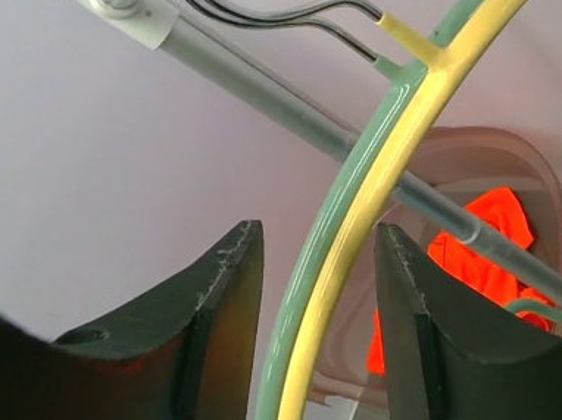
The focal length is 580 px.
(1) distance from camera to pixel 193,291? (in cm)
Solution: Estimated at 9.9 cm.
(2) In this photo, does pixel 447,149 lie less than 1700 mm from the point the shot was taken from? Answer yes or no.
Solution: yes
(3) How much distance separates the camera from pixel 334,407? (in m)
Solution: Estimated at 0.851 m.
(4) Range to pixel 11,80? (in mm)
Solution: Estimated at 673 mm.
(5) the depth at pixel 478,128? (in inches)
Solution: It's roughly 26.8 in from the lens.
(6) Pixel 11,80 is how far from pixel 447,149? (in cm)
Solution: About 53.8 cm, straight-line.
